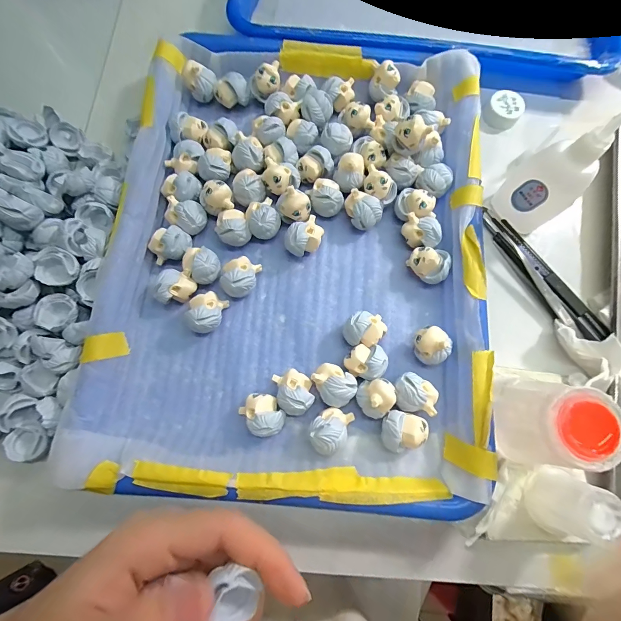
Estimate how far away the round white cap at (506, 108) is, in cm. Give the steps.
Endpoints: (483, 109), (525, 109)
Physical size: about 3.6 cm
Size in pixels = 525 - 483 = 42 px
Focal length: about 340 px
Depth = focal length * physical size / size in pixels = 340 * 3.6 / 42 = 29.1 cm
